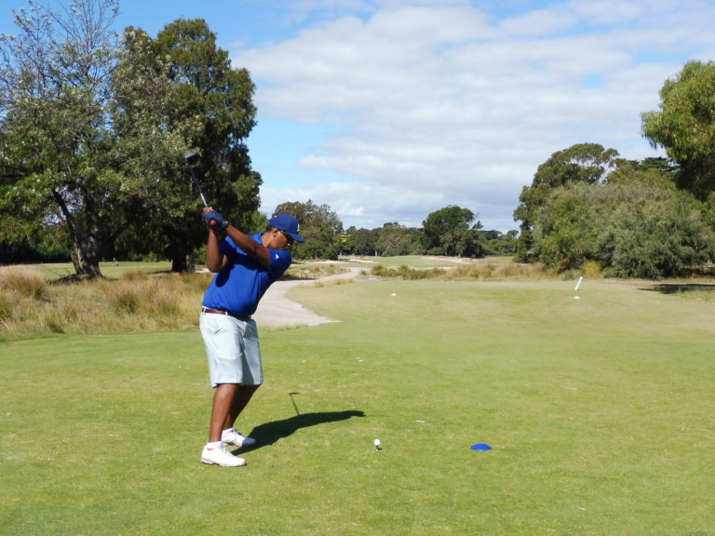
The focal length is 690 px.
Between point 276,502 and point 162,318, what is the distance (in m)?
13.0

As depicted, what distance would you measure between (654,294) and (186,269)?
2831 cm

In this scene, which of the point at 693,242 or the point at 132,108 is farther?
the point at 693,242

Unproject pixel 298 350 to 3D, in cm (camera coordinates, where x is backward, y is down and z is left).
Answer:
(-1162, 139, 99)

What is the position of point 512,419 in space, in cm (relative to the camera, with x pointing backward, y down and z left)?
(-702, 154, -158)

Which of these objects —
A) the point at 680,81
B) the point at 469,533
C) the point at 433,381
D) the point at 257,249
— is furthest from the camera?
the point at 680,81

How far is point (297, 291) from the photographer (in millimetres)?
33025

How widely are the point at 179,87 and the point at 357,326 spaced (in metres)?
24.8

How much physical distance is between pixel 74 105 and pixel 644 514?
2831 cm

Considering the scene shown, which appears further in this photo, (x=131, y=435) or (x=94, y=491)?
(x=131, y=435)

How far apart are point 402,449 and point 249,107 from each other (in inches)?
1647

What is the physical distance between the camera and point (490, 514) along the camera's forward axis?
14.0 ft

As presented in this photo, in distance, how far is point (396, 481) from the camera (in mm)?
4896

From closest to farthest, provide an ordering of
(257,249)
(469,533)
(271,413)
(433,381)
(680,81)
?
(469,533) → (257,249) → (271,413) → (433,381) → (680,81)

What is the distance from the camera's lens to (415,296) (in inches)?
1115

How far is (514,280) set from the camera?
42.8m

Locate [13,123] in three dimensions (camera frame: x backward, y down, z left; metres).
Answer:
(-27.65, -5.78, 13.73)

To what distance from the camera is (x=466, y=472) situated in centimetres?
516

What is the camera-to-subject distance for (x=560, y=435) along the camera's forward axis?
6379 millimetres

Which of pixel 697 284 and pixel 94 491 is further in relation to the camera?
pixel 697 284

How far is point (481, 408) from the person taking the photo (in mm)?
7477

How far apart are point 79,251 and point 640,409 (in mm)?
28372

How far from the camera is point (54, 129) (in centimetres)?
2708
